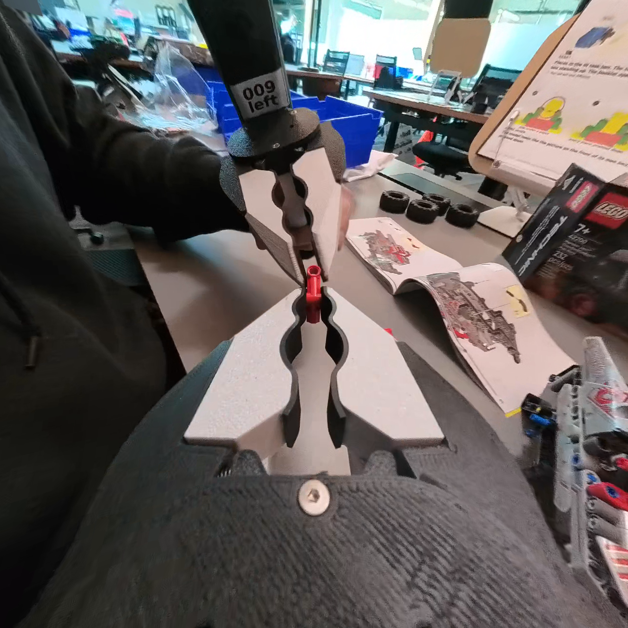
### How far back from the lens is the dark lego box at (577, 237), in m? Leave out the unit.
0.311

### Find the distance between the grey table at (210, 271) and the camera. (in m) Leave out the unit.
0.320

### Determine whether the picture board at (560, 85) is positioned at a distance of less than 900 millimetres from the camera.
yes

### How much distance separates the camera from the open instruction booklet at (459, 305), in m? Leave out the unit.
0.274

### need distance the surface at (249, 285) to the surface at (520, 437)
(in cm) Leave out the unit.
29.3

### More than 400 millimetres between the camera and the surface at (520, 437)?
no

